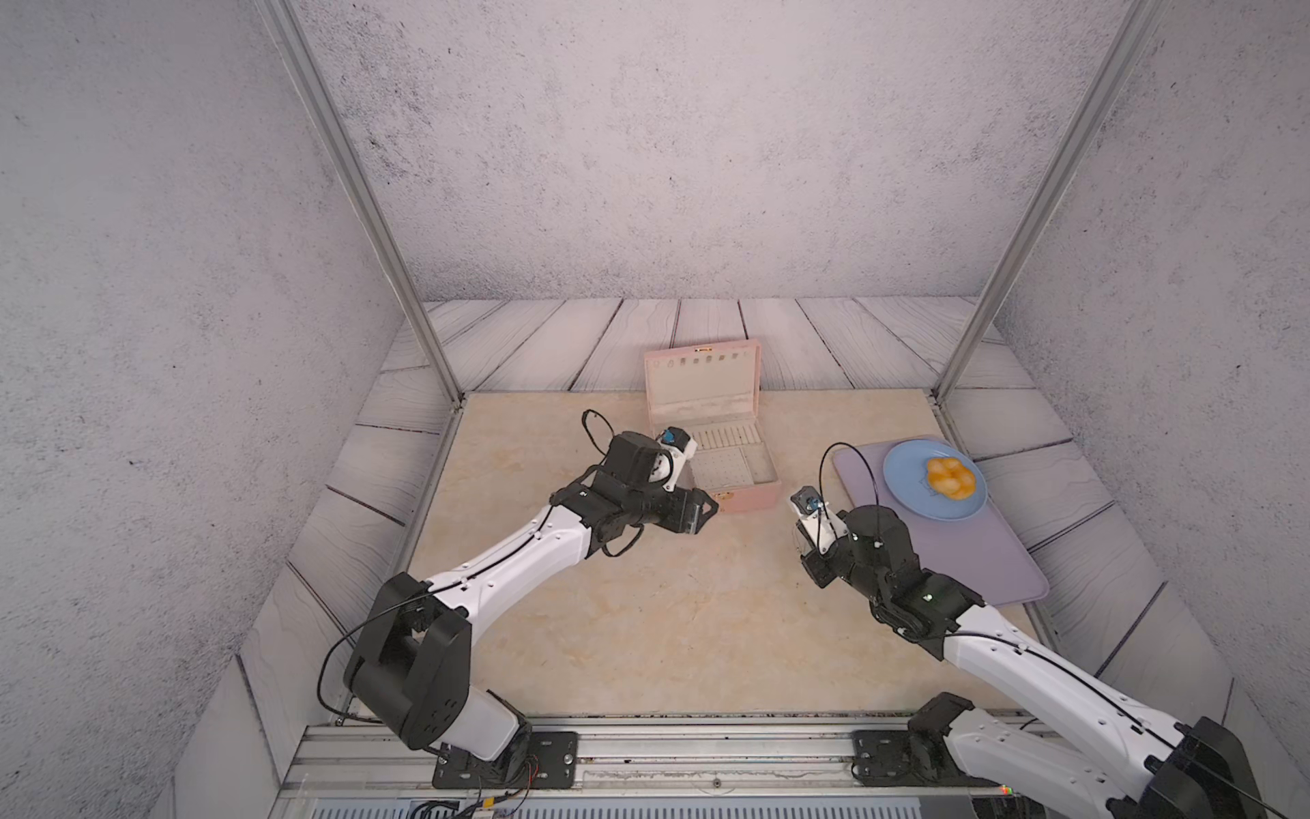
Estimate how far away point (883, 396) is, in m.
1.238
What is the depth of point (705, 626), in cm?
88.3
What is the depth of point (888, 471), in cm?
105.7
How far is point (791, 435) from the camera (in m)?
1.156
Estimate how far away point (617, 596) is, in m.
0.915
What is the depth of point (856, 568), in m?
0.661
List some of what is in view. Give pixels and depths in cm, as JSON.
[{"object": "yellow pastry", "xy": [949, 477], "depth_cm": 103.2}]
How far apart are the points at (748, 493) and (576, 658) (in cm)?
41.8
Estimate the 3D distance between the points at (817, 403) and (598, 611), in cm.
69.2
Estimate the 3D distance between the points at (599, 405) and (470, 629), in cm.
81.7
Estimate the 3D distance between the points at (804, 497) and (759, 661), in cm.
32.6
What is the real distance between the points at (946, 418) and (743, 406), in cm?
54.2
